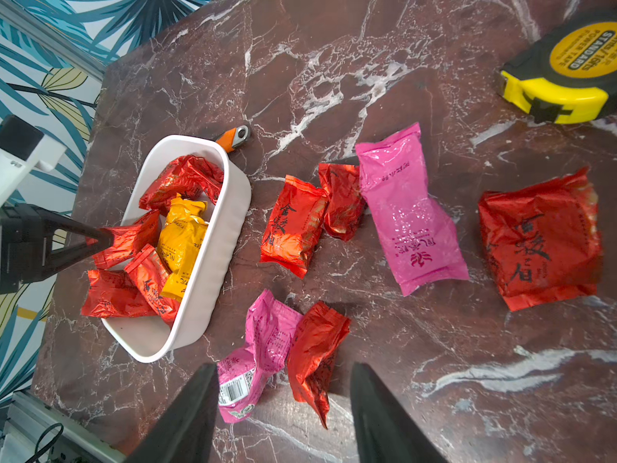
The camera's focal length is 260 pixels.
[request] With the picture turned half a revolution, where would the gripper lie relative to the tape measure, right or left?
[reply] right
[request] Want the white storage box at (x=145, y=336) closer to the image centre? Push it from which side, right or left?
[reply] left
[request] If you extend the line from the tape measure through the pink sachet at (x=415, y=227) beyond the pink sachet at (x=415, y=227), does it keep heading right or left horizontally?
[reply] left
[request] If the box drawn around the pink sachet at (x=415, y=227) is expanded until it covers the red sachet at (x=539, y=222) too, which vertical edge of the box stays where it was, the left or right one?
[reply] left
